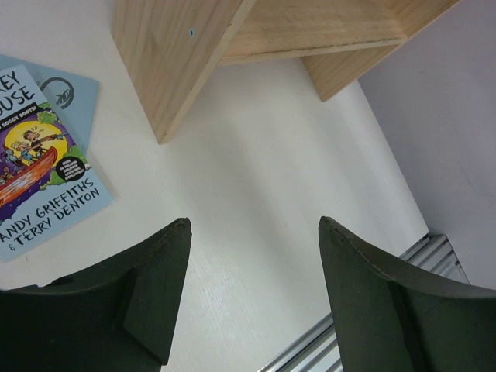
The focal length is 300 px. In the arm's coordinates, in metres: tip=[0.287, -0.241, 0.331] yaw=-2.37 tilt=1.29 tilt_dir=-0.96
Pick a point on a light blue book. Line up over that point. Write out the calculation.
Light blue book: pixel (50, 186)
Going straight down, the gripper lands at: (145, 275)
Offset right in the image ≈ -0.127 m
Offset up in the image ≈ 0.093 m
Image right, in the arm's axes = (cos(yaw), sin(yaw)) = (cos(-2.37), sin(-2.37)) = (-0.717, -0.697)
Image up, in the arm's axes = (-sin(yaw), cos(yaw)) = (0.697, -0.717)
Move = offset right × image right + offset up × image up = -0.127 × (-0.717, -0.697) + 0.093 × (0.697, -0.717) = (0.156, 0.022) m
Goal = tip + move = (0.287, -0.241) + (0.156, 0.022) = (0.443, -0.219) m
Distance to move = √(0.156² + 0.022²) = 0.158 m
Lined up to begin with (within 0.02 m)? 0.158 ≥ 0.02, so no
